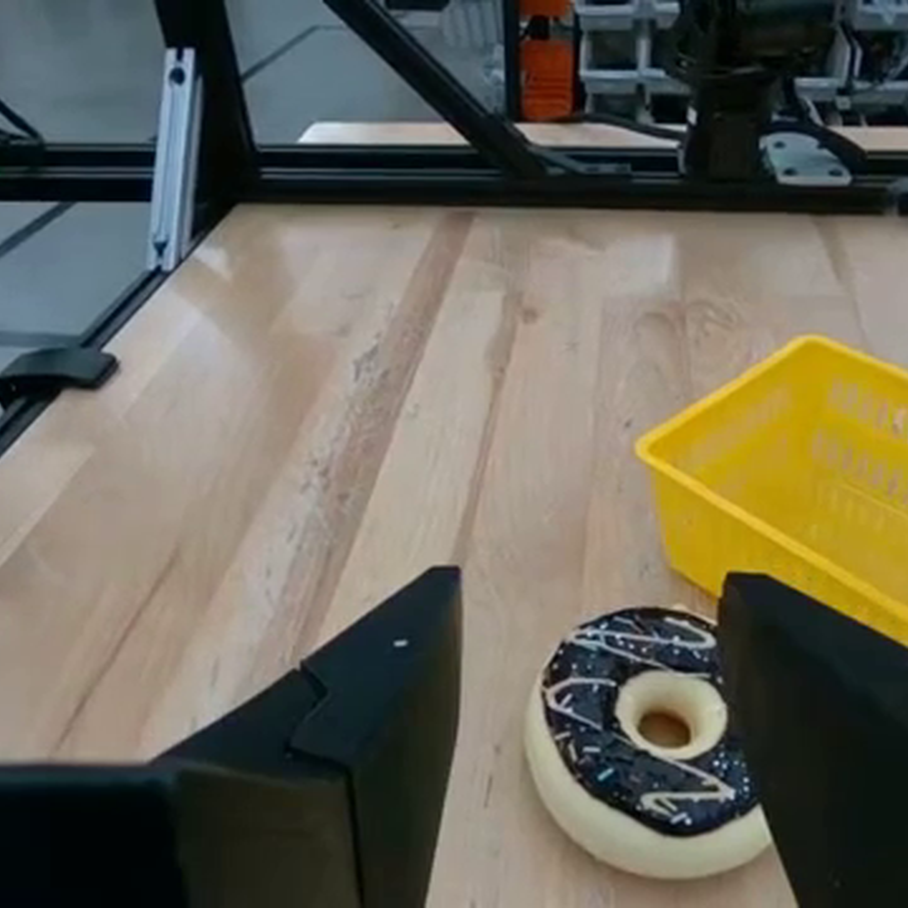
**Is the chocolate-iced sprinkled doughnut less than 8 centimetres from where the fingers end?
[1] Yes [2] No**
2

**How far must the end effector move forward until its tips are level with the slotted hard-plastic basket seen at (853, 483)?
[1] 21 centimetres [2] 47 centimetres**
1

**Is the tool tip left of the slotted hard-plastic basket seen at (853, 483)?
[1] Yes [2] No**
1

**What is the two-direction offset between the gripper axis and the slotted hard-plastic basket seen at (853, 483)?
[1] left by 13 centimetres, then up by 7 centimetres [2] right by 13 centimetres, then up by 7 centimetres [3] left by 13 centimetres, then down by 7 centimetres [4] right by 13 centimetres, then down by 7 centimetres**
4

